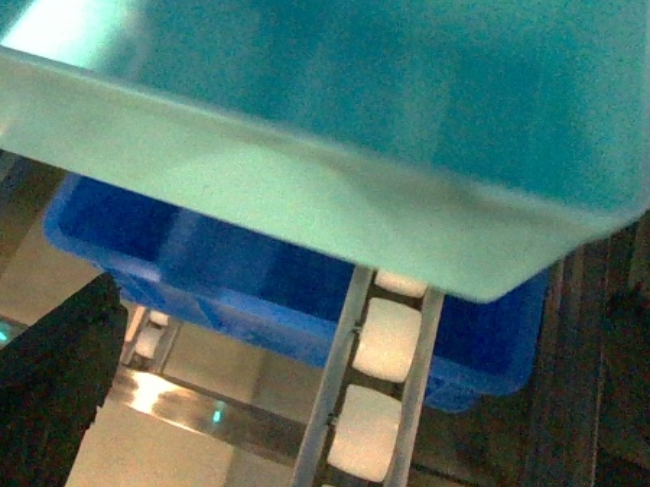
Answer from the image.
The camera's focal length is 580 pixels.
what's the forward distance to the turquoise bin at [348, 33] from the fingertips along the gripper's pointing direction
Around 22.6 centimeters forward.
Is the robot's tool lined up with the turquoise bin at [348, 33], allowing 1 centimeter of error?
no
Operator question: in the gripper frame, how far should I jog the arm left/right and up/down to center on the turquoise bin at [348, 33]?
Go 0.6 centimeters right and 2.6 centimeters down.
